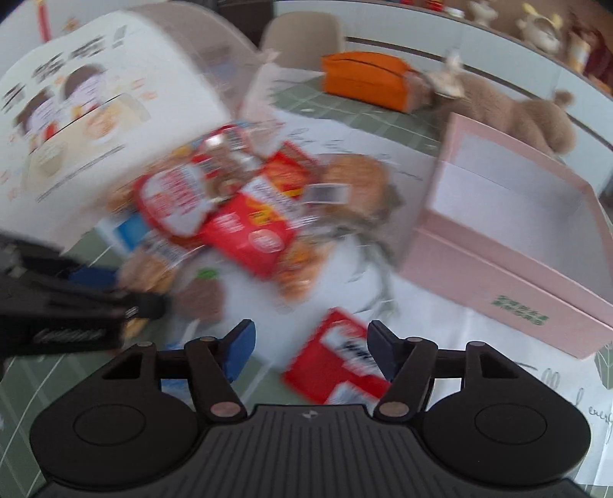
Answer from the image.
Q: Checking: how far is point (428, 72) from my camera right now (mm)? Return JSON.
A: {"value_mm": 285}
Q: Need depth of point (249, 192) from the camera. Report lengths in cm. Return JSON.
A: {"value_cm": 21.8}
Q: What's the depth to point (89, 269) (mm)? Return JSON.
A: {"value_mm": 151}
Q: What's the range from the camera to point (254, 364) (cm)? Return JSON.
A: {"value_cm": 16.6}
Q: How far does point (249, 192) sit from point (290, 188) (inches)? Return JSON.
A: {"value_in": 1.5}
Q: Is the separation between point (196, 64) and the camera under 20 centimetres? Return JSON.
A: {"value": false}
